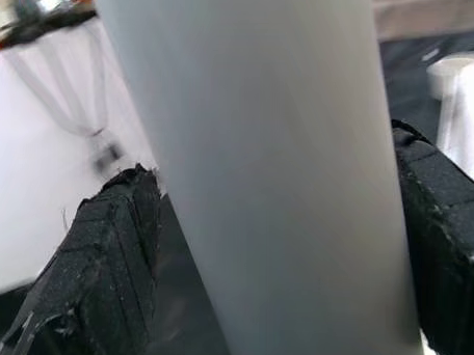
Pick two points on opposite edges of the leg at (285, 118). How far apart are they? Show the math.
Actual size ≈ 3.6 cm
Edge pixels: (148, 140), (387, 103)
Apparent size = √((387 − 148)² + (140 − 103)²) = 242 px
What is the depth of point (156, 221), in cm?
9.7
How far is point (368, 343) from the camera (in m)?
0.067
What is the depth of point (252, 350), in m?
0.074
